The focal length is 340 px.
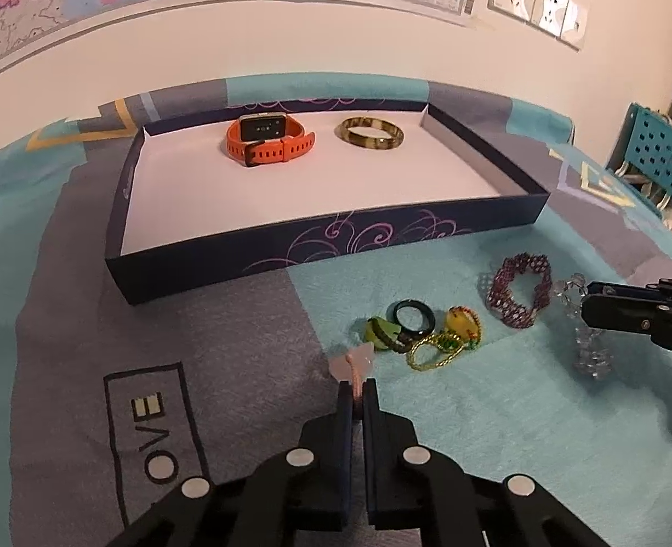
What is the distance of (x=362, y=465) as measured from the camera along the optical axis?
11.2 cm

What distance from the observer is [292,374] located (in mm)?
137

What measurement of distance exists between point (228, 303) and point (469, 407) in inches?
4.84

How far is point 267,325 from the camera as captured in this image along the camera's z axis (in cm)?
15.3

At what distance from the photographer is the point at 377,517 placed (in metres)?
0.06

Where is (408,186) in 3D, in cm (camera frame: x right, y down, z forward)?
(5.5, -6.7, 25.0)

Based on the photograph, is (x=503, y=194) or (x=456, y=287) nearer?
(x=456, y=287)

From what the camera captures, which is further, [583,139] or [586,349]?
[583,139]

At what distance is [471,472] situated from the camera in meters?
0.11

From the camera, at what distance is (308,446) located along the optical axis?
0.08 meters

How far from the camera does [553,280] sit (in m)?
0.20

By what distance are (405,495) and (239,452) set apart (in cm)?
7.1

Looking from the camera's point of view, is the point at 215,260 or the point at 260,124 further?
the point at 260,124

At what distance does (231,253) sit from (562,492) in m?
0.19

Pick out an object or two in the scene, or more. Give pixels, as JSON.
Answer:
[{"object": "pink ring", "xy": [354, 367]}, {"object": "clear crystal bracelet", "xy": [590, 356]}, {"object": "purple beaded bracelet", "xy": [519, 291]}, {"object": "orange watch", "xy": [268, 140]}, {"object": "brown mottled bangle", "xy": [372, 133]}, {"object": "blue perforated chair", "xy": [664, 151]}]

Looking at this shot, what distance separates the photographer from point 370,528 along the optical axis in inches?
3.68

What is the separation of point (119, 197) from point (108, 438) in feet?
0.44

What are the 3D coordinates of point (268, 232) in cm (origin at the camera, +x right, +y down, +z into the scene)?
(-3.2, -1.9, 15.7)
